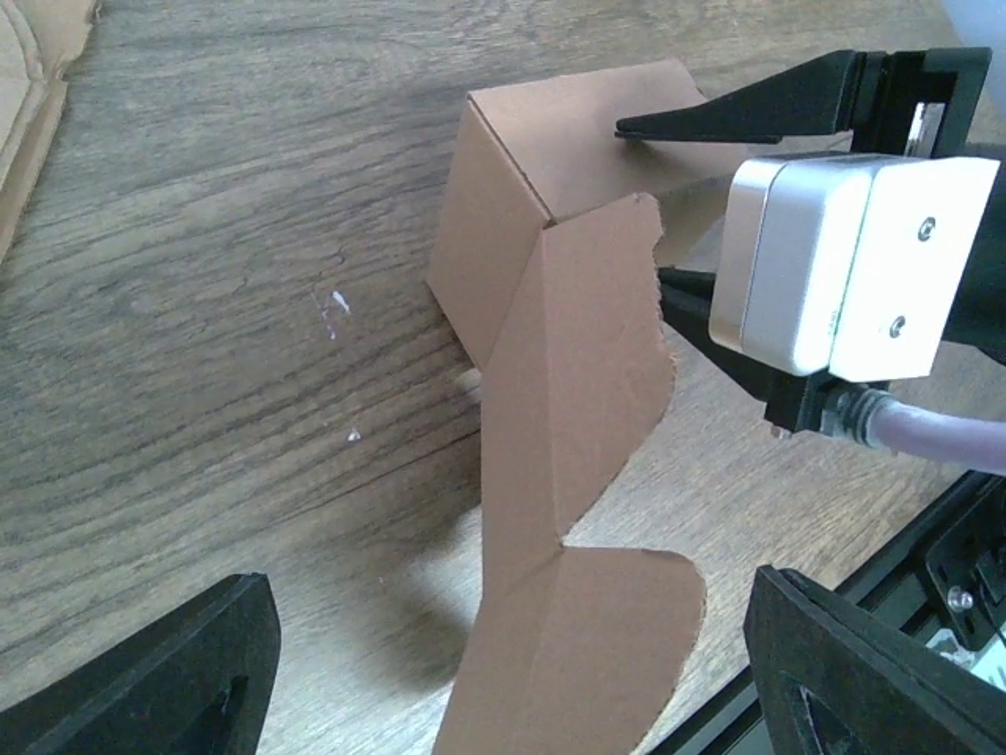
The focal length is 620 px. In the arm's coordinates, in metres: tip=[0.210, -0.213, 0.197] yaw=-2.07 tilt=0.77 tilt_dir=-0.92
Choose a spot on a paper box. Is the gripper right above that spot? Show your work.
Paper box: pixel (560, 211)
Where the gripper would land: (353, 565)
Gap right in the image ≈ 0.044 m
Gap up in the image ≈ 0.113 m
Image right, in the arm's axes = (cos(yaw), sin(yaw)) = (cos(-2.07), sin(-2.07)) = (-0.479, -0.878)
Image up, in the arm's axes = (-sin(yaw), cos(yaw)) = (0.878, -0.479)
Move = gap right × image right + gap up × image up = 0.044 × (-0.479, -0.878) + 0.113 × (0.878, -0.479) = (0.078, -0.093) m
Goal = tip + move = (0.210, -0.213) + (0.078, -0.093) = (0.288, -0.306) m
Length of the move = √(0.078² + (-0.093)²) = 0.121 m
Lined up (within 0.02 m)? 0.121 ≥ 0.02, so no
